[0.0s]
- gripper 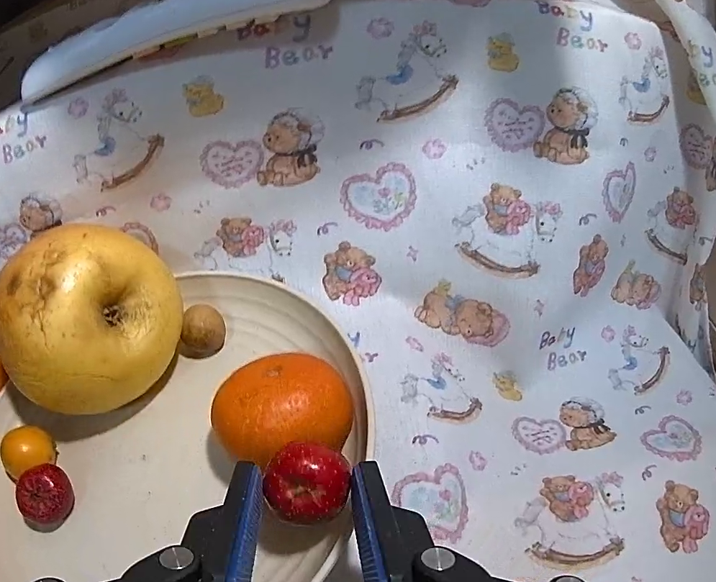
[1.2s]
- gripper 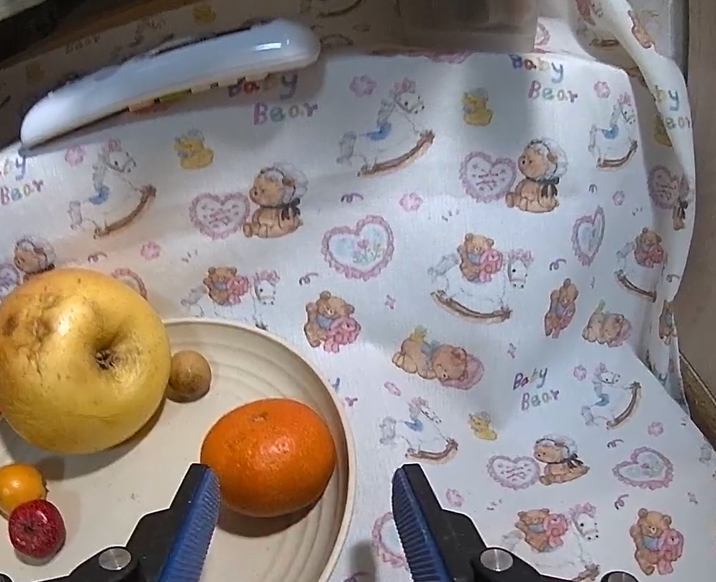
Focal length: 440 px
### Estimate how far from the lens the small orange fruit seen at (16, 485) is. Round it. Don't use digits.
Six inches.

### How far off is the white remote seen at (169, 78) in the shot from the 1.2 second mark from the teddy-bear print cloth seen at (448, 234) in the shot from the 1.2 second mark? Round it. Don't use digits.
Six inches.

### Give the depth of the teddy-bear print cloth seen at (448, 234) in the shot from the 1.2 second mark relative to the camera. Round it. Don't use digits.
Eight inches.

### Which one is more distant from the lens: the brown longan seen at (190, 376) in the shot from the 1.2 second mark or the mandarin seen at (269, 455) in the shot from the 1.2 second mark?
The brown longan.

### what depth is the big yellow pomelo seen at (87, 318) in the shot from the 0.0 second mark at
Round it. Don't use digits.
Six inches.

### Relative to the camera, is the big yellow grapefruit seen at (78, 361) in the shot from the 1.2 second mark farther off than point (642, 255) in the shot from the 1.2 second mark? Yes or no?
No.

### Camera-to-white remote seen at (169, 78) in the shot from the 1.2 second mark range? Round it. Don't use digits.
Six inches.

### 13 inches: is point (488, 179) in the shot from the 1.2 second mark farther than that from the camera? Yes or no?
No.

